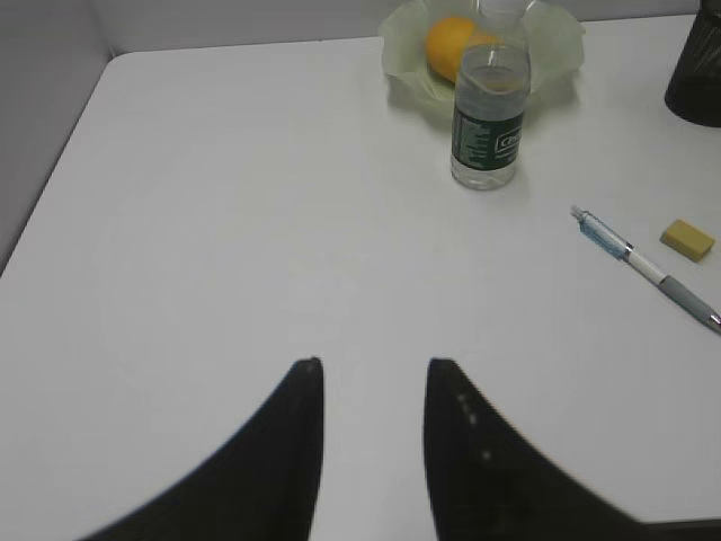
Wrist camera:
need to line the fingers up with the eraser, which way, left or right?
Right.
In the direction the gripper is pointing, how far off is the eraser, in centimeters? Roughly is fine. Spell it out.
Thirty-one centimetres.
